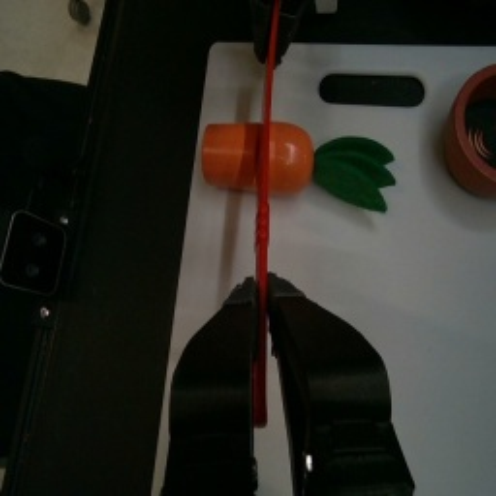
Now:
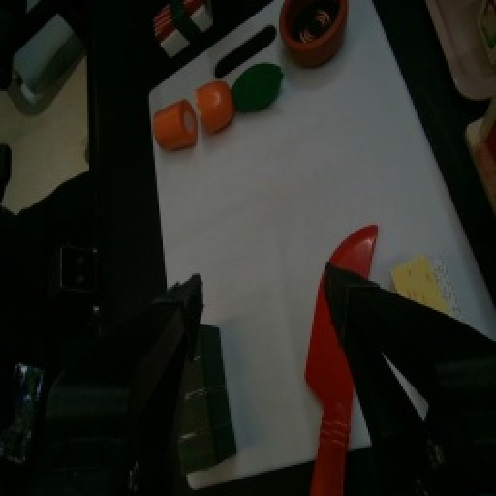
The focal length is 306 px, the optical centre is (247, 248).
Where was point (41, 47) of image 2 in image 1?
out of view
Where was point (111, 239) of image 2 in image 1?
[83, 240]
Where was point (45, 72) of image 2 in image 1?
out of view
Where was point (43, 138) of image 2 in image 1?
out of view
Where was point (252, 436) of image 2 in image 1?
out of view
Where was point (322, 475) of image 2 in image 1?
out of view
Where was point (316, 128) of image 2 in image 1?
[427, 285]
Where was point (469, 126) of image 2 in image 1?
out of view
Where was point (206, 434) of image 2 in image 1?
out of view
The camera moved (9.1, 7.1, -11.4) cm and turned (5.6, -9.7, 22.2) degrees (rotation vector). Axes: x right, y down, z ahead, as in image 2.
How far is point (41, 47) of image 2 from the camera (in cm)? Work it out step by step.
Same point in image 1: out of view, so can't triangulate
Depth ≈ 87.2 cm
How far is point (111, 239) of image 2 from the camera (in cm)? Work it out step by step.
Same point in image 1: (83, 240)
Lens distortion: small
Without the rotation = (83, 240) rotated by (-5.6, 9.7, -22.2) degrees = (156, 318)
Shift in y = 318 - 239 = 79 px
Pixels from centre = 318 - 248 = 70 px
Depth = (focal length × move down - pixels from centre × move ahead) / shift = (306 × 7.1 - 70 × (-11.4)) / 79 = (2172.6 - (-798)) / 79 = 2970.6 / 79 = 37.6 cm
